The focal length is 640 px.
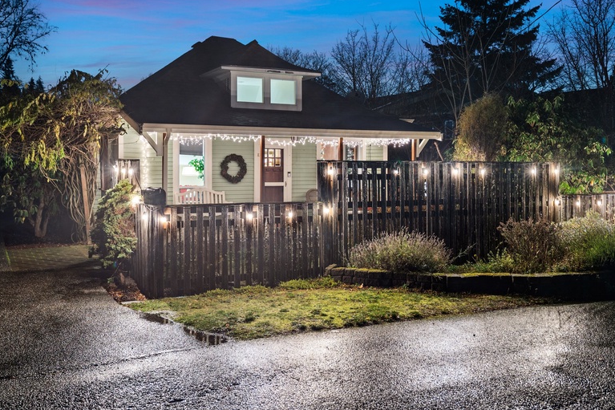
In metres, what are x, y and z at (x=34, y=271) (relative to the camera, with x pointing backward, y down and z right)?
(-11.49, 1.17, -4.82)

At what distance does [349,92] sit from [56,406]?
35771mm

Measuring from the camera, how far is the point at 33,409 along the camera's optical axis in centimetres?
463

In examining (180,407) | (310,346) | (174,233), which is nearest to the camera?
(180,407)

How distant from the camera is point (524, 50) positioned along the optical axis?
100 feet

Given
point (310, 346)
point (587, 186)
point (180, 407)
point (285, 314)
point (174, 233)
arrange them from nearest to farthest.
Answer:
point (180, 407), point (310, 346), point (285, 314), point (174, 233), point (587, 186)

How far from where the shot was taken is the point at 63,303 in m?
8.58

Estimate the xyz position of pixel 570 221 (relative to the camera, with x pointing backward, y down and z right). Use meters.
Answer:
(-11.20, 0.30, 4.65)

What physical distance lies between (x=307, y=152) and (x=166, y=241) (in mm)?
11419

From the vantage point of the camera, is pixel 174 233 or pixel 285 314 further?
pixel 174 233

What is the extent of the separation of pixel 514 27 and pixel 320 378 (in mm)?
31360

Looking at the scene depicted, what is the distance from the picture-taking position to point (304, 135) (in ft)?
60.4

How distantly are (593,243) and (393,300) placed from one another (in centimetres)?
349

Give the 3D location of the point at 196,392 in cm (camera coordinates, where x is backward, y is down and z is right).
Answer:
(-492, 142, -84)

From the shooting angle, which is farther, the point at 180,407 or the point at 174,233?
the point at 174,233

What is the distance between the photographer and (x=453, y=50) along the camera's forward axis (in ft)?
96.1

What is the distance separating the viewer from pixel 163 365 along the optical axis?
5.65m

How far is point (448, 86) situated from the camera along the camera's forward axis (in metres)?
32.7

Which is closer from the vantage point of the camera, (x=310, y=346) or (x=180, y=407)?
(x=180, y=407)

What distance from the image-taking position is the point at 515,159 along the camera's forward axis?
53.2ft

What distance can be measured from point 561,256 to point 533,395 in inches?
211

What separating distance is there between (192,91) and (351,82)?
21.8m

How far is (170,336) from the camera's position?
669 cm
